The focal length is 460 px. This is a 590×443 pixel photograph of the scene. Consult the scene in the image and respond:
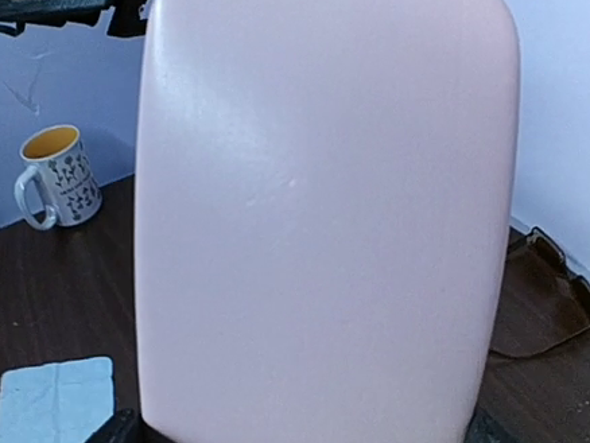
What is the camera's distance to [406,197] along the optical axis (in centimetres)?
7.2

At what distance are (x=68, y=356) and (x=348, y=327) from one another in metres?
0.46

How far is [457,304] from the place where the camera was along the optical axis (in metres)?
0.07

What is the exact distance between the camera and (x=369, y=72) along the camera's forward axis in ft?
0.23

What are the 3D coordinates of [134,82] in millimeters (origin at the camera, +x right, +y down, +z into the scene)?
(-255, -216, 668)

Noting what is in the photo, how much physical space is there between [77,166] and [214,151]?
554mm

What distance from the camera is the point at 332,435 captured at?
0.256 ft

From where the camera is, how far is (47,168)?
0.52m

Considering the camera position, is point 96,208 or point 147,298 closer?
point 147,298

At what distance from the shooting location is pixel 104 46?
608 mm

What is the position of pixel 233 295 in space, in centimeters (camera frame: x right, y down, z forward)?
(-1.0, 1.2, 7.5)

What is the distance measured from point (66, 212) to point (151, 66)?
57.3 centimetres

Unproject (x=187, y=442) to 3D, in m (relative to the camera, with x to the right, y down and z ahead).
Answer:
(-0.020, 0.043, 0.080)

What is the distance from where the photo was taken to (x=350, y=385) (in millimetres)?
76

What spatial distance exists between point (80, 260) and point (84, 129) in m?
0.23

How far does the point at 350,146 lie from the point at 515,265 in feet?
1.68

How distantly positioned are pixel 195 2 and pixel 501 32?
52 millimetres

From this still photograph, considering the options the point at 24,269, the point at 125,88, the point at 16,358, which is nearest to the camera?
the point at 16,358

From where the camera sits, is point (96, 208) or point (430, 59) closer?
point (430, 59)

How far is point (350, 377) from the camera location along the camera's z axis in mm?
76

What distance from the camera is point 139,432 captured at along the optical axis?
86mm

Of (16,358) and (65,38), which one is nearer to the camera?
(16,358)

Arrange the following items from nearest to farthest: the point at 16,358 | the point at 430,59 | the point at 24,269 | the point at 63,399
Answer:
the point at 430,59 → the point at 63,399 → the point at 16,358 → the point at 24,269
